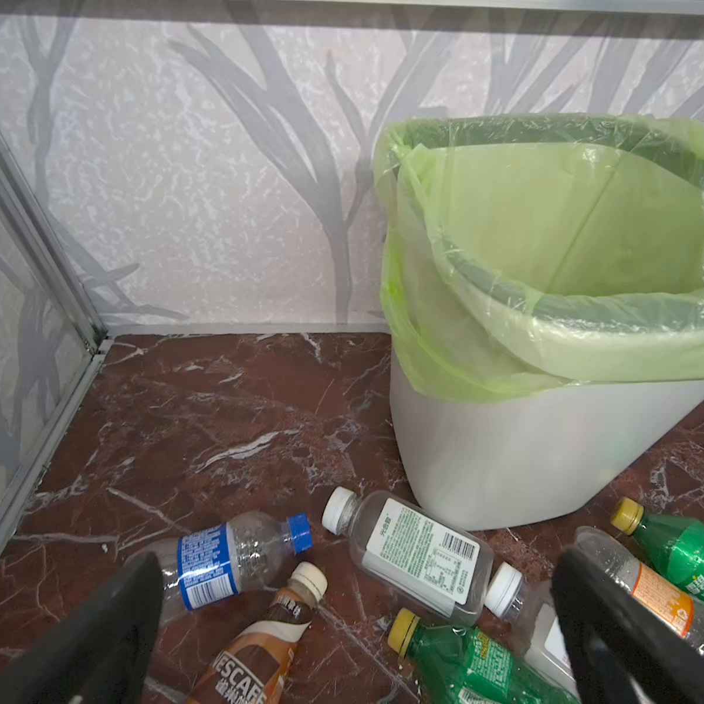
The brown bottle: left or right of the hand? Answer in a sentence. Relative to the gripper, the brown bottle is on the left.
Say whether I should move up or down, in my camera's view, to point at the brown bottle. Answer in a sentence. To face the brown bottle head-on, the arm should shift in its camera frame down.
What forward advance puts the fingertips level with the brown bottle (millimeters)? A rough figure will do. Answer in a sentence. Counting only the direction the gripper points, the brown bottle is ahead of the jaw tips by 96 millimetres.
